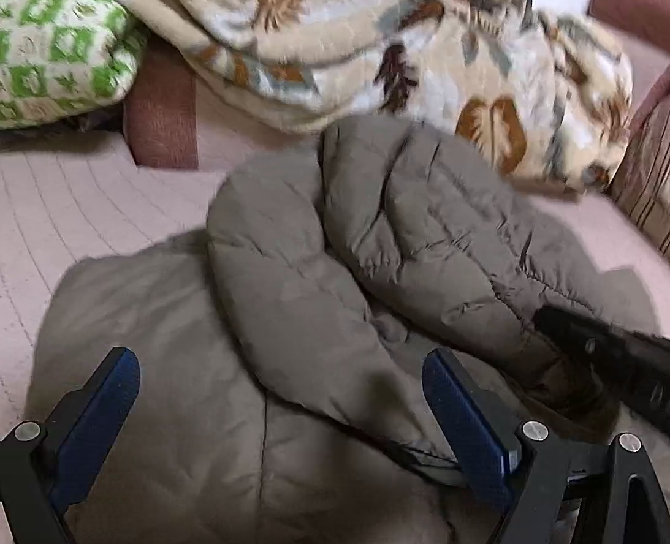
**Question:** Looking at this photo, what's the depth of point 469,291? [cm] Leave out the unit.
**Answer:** 17

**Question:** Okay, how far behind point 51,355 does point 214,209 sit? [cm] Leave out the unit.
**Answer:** 6

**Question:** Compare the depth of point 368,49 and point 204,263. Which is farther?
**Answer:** point 368,49

